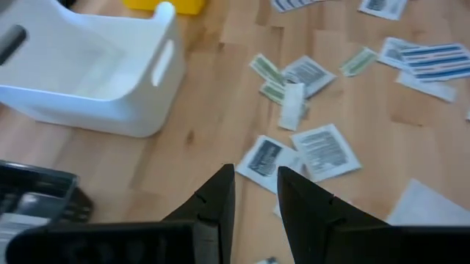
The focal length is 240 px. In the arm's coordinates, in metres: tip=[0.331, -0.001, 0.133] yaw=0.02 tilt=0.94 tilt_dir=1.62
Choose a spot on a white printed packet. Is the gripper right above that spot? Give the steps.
White printed packet: pixel (269, 155)
Spot straight below the gripper: (254, 232)
Offset right in the picture: about 0.018 m
Offset up in the picture: about 0.074 m
Picture right, in the arm's axes = (cos(yaw), sin(yaw)) = (cos(0.02), sin(0.02)) = (1.000, 0.020)
Picture up, in the arm's axes = (-sin(yaw), cos(yaw)) = (-0.020, 1.000)
Move = offset right * picture right + offset up * picture up = 0.018 * (1.000, 0.020) + 0.074 * (-0.020, 1.000) = (0.017, 0.074) m
Goal = tip + move = (0.331, -0.001) + (0.017, 0.074) = (0.348, 0.073) m
Length of the move = sqrt(0.017^2 + 0.074^2) = 0.076 m
Lined up (within 0.02 m)? 0.076 >= 0.02, so no
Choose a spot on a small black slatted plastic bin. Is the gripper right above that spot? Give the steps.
Small black slatted plastic bin: pixel (51, 184)
Spot straight below the gripper: (254, 232)
Offset right in the picture: about -0.179 m
Offset up in the picture: about 0.033 m
Picture right, in the arm's axes = (cos(yaw), sin(yaw)) = (cos(0.02), sin(0.02)) = (1.000, 0.020)
Picture up, in the arm's axes = (-sin(yaw), cos(yaw)) = (-0.020, 1.000)
Move = offset right * picture right + offset up * picture up = -0.179 * (1.000, 0.020) + 0.033 * (-0.020, 1.000) = (-0.180, 0.029) m
Goal = tip + move = (0.331, -0.001) + (-0.180, 0.029) = (0.151, 0.028) m
Length of the move = sqrt((-0.180)^2 + 0.029^2) = 0.182 m
Lined up (within 0.02 m)? 0.182 >= 0.02, so no
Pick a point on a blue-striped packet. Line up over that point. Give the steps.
Blue-striped packet: pixel (438, 63)
Spot straight below the gripper: (254, 232)
Offset right in the picture: about 0.235 m
Offset up in the picture: about 0.191 m
Picture right, in the arm's axes = (cos(yaw), sin(yaw)) = (cos(0.02), sin(0.02)) = (1.000, 0.020)
Picture up, in the arm's axes = (-sin(yaw), cos(yaw)) = (-0.020, 1.000)
Move = offset right * picture right + offset up * picture up = 0.235 * (1.000, 0.020) + 0.191 * (-0.020, 1.000) = (0.231, 0.196) m
Goal = tip + move = (0.331, -0.001) + (0.231, 0.196) = (0.562, 0.195) m
Length of the move = sqrt(0.231^2 + 0.196^2) = 0.303 m
Lined up to begin with (within 0.02 m)? 0.303 >= 0.02, so no
